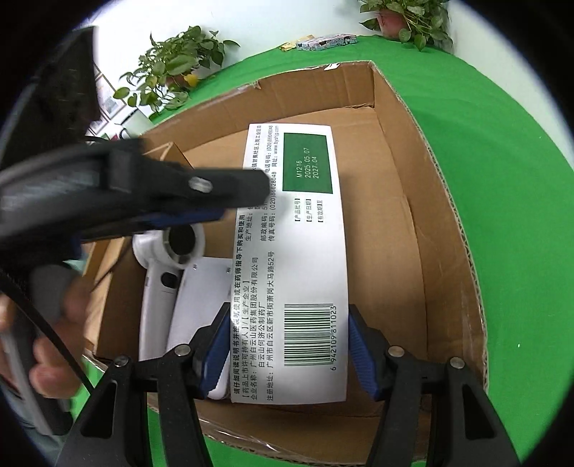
[request] closer to camera: the spot at pixel (x=289, y=354) or the spot at pixel (x=130, y=310)?
[reply] The closer one is the spot at pixel (x=289, y=354).
[request] Give the 3D distance separating the medicine box at (x=292, y=259) and the spot at pixel (x=257, y=296). Report lengths in cm.
[reply] Looks like 2.6 centimetres.
[request] Please report the distance between the lens and the medicine box at (x=292, y=259). Report lengths in cm.
[reply] About 11.5 centimetres.
